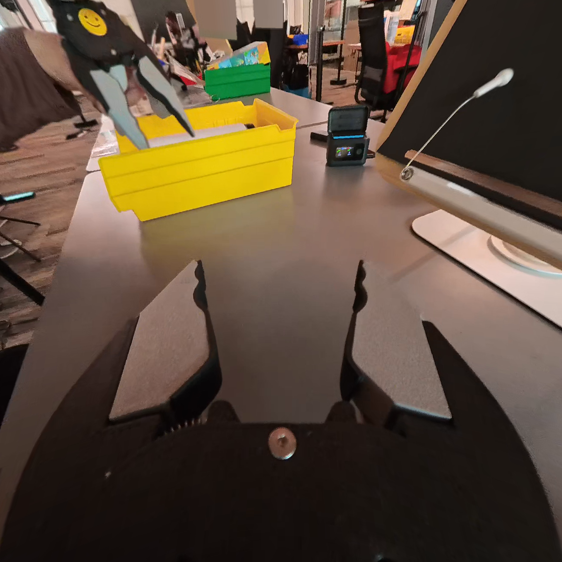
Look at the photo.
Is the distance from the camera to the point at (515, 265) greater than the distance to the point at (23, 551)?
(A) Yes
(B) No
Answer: (A) Yes
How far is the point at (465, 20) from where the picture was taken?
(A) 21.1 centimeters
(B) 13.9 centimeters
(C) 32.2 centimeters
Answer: (A) 21.1 centimeters
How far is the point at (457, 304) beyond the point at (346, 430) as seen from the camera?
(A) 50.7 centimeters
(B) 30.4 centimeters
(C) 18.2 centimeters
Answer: (C) 18.2 centimeters
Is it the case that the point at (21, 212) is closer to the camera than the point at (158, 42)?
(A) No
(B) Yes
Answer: (B) Yes
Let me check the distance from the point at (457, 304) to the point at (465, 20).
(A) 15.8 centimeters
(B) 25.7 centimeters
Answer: (B) 25.7 centimeters
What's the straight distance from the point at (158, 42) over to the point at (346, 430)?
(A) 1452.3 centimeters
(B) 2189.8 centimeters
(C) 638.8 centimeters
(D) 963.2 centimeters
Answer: (C) 638.8 centimeters
